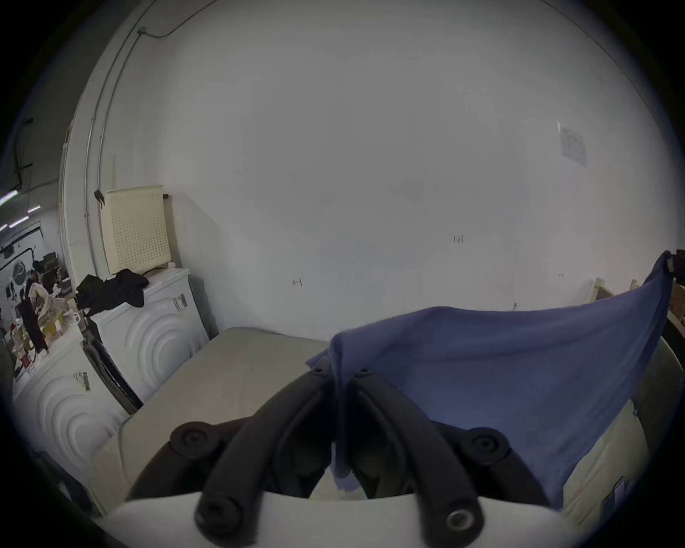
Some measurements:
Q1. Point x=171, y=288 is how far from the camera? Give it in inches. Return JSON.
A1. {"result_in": 29.2}

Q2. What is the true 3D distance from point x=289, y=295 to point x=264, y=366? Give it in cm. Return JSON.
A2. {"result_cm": 32.9}

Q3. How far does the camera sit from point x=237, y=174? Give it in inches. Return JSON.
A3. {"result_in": 29.5}

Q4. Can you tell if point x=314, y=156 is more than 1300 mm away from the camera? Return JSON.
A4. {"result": false}

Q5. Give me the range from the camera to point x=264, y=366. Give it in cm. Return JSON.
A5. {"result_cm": 71.5}

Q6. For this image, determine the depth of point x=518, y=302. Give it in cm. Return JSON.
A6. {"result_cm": 66.9}

